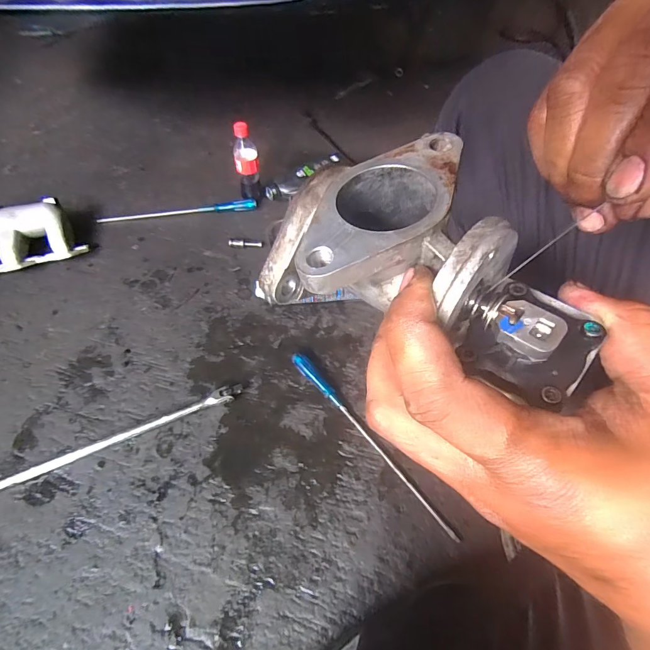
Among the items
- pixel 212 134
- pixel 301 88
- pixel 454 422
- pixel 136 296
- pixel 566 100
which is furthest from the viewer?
pixel 301 88

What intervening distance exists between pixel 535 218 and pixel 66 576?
2.465ft

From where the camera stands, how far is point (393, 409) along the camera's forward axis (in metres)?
0.150

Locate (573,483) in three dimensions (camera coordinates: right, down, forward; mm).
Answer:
(77, 49, 116)

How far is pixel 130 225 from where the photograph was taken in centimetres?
91.6

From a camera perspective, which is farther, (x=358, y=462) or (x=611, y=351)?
(x=358, y=462)

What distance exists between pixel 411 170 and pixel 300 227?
0.052 meters

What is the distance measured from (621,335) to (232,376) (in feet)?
2.081

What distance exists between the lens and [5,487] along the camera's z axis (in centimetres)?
59.3

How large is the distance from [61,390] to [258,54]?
116.2 centimetres

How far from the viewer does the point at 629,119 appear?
12.1 cm

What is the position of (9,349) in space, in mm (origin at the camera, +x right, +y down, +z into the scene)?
(-624, 49, 738)

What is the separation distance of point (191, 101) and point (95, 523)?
1315 mm

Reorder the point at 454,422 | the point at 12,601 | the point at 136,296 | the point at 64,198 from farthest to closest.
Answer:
the point at 64,198, the point at 136,296, the point at 12,601, the point at 454,422

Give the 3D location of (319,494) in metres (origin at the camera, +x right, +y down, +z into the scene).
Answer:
(-0.008, 0.268, 0.590)

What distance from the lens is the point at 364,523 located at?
564mm

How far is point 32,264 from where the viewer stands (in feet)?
2.727

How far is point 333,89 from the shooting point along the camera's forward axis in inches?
52.83

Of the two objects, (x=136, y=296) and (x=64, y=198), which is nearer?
(x=136, y=296)

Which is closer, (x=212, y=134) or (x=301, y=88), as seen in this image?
(x=212, y=134)

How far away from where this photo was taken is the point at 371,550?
545mm

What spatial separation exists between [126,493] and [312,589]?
0.325m

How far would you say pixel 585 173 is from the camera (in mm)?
135
